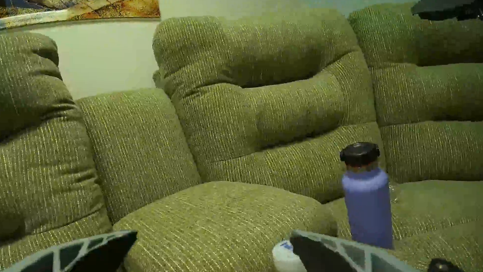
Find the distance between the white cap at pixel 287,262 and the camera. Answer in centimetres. 20.3 centimetres
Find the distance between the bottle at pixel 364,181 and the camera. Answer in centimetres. 34.9 centimetres
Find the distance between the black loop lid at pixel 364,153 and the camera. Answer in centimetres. 33.7 centimetres
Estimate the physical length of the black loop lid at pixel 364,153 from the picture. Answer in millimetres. 59 millimetres
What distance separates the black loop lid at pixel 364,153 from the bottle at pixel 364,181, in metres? 0.043 metres
